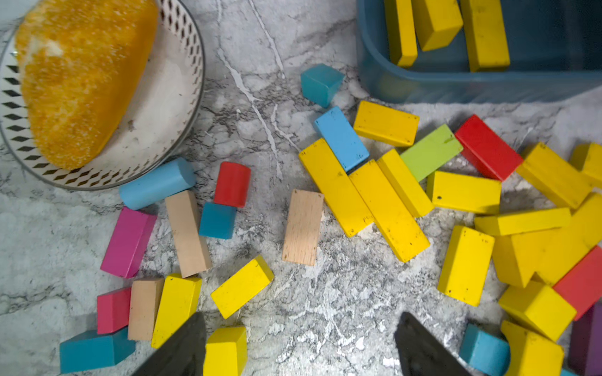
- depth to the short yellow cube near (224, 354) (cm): 19
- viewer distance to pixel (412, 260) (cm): 23
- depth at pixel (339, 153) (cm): 23
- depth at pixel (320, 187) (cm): 22
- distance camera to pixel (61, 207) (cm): 24
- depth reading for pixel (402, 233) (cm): 21
